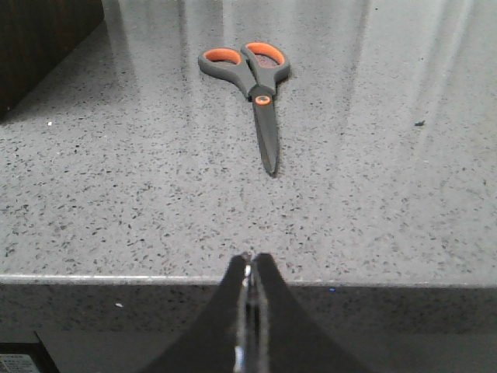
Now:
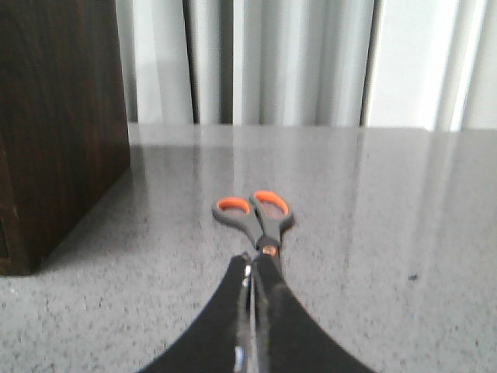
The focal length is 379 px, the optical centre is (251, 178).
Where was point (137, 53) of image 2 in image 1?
out of view
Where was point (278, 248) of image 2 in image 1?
[272, 98]
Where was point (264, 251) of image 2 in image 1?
[257, 101]
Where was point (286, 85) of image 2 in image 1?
out of view
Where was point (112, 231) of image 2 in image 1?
[86, 82]
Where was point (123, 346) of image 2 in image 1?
[103, 188]
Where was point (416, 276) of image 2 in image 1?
[423, 123]
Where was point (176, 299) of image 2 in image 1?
[160, 146]
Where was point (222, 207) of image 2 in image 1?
[210, 58]
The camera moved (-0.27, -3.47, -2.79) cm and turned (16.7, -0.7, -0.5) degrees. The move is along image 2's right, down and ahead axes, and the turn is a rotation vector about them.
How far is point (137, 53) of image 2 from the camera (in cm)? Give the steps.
In image 1: out of view, so can't triangulate
Depth ~ 71.2 cm
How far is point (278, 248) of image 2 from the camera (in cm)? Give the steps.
In image 1: (272, 98)
Lens distortion: small
Without the rotation = (272, 98) rotated by (-16.7, 0.7, 0.5) degrees = (276, 210)
Disparity in y = 210 - 248 = -38 px
Pixels from centre = 210 - 178 = 32 px
Depth = (focal length * move down - pixels from centre * move ahead) / disparity = (379 * (-3.47) - 32 * (-2.79)) / (-38) = (-1315.13 - (-89.28)) / (-38) = -1225.85 / (-38) = 32.3 cm
